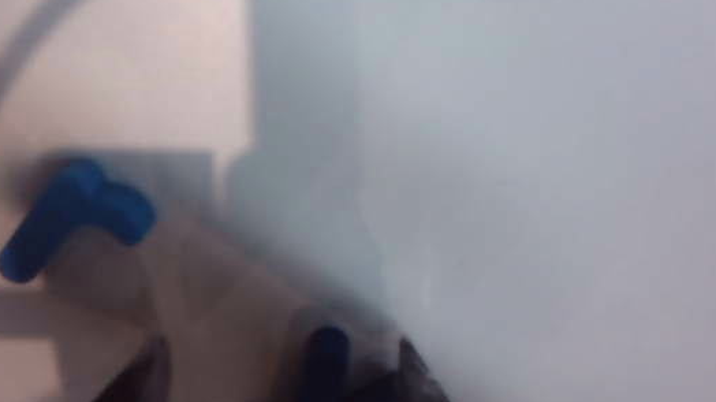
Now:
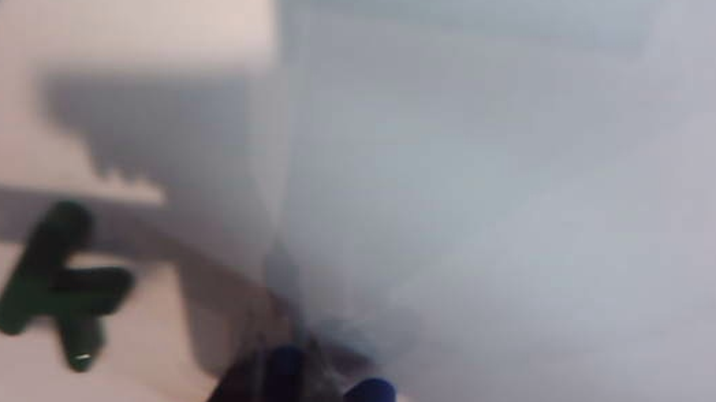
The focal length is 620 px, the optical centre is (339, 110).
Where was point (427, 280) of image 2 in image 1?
out of view
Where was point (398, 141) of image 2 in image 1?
out of view
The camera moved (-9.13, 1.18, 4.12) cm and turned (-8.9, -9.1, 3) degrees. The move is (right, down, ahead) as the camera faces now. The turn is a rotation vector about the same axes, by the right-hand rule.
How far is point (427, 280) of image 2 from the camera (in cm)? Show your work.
In image 1: out of view, so can't triangulate
Depth ≈ 9.6 cm
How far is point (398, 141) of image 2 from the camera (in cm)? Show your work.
In image 1: out of view, so can't triangulate
Depth ≈ 8.4 cm
